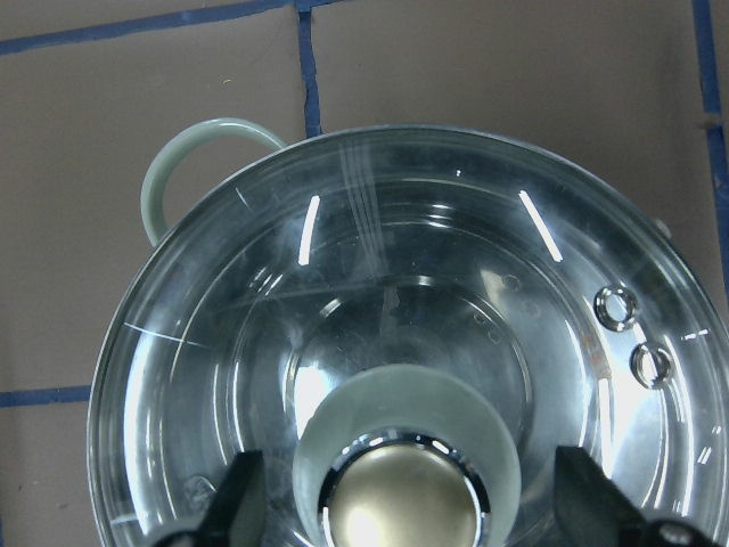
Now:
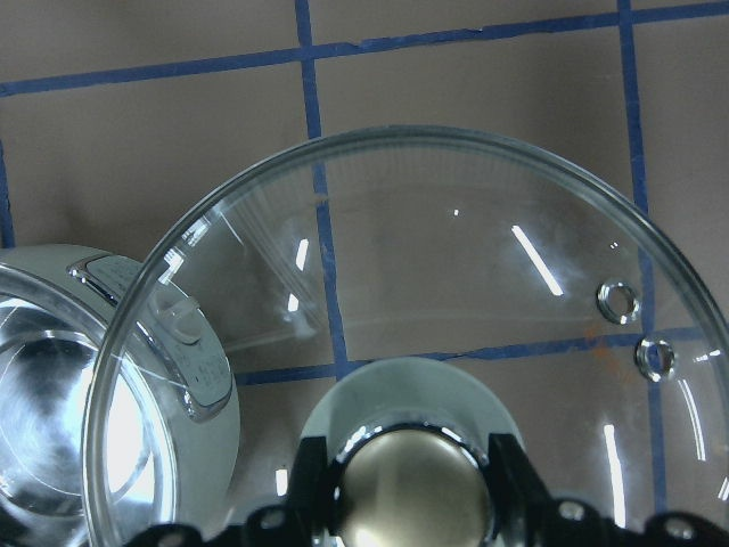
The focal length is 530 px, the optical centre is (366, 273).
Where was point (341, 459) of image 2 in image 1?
moved
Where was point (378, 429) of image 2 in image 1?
moved
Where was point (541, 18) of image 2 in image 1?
out of view
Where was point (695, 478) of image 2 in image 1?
out of view
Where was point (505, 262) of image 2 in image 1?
out of view
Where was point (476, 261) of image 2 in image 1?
out of view
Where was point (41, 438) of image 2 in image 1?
hidden
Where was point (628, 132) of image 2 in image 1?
out of view
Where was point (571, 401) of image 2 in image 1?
out of view
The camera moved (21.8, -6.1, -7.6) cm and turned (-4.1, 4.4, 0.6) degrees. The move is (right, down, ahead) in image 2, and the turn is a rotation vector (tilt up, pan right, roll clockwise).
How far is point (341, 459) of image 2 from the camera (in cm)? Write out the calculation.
In image 1: it moved, so can't triangulate
Estimated depth ≈ 13.6 cm
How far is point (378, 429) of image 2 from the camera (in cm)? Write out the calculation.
In image 1: it moved, so can't triangulate
Estimated depth ≈ 13.7 cm
